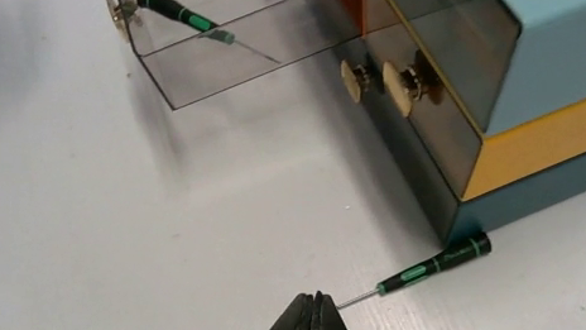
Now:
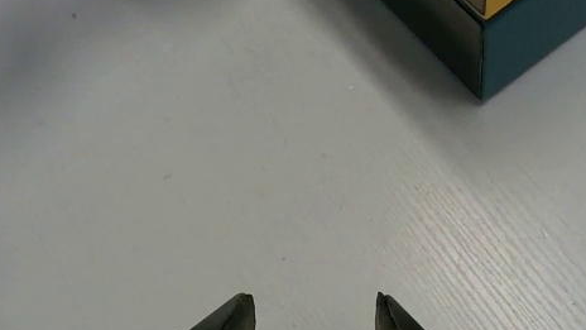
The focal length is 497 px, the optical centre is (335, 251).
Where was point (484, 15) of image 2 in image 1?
[461, 198]
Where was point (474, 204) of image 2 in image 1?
[422, 327]
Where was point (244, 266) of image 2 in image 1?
[225, 328]
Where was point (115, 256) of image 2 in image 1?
[113, 290]
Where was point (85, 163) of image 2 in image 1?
[107, 203]
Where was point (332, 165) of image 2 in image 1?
[319, 265]
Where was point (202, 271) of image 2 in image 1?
[188, 323]
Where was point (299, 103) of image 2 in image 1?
[304, 207]
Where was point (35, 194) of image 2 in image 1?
[54, 216]
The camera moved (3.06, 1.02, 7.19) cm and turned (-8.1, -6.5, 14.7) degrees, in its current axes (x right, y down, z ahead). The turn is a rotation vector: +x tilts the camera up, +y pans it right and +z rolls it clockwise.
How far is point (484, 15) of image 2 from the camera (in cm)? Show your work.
Match in image 1: (461, 198)
Lens distortion: small
Corrected for the turn = (461, 198) rotated by (8.1, 6.5, -14.7) degrees = (499, 83)
Parallax in y = 83 - 15 = 68 px
Pixels from centre = 83 - 251 = -168 px
Depth = (focal length * move down - pixels from centre * move ahead) / parallax = (497 * 1.02 - (-168) * 7.19) / 68 = (506.94 - (-1207.92)) / 68 = 1714.86 / 68 = 25.2 cm
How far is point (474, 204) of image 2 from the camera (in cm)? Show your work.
Match in image 1: (422, 327)
Lens distortion: small
Corrected for the turn = (422, 327) rotated by (8.1, 6.5, -14.7) degrees = (488, 226)
Parallax in y = 226 - 204 = 22 px
Pixels from centre = 226 - 251 = -25 px
Depth = (focal length * move down - pixels from centre * move ahead) / parallax = (497 * 1.02 - (-25) * 7.19) / 22 = (506.94 - (-179.75)) / 22 = 686.69 / 22 = 31.2 cm
